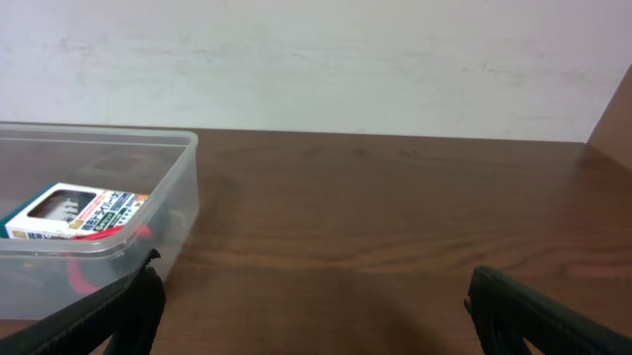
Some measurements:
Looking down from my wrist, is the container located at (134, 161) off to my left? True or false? True.
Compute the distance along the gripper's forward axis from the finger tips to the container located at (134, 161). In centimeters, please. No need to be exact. 27 cm.
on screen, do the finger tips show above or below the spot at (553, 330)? Above.
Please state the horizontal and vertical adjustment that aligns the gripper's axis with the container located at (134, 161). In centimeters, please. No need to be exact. 21 cm left / 7 cm down.
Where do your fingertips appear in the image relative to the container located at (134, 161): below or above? Below.
